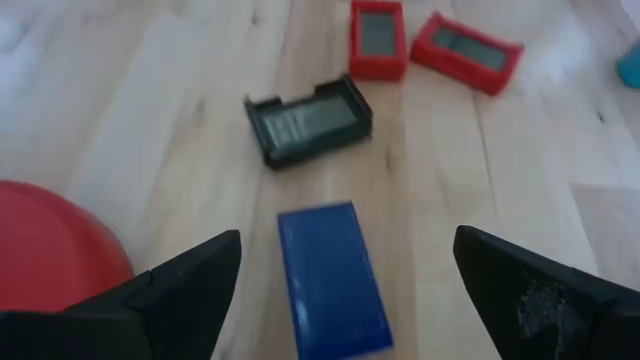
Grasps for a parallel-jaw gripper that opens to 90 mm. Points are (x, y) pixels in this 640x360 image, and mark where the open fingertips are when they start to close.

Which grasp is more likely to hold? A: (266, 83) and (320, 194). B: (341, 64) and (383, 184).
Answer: A

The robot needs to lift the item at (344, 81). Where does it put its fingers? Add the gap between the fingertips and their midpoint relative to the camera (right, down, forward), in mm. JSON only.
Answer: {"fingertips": [[292, 89], [333, 172]], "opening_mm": 62, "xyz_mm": [-6, -31, 181]}

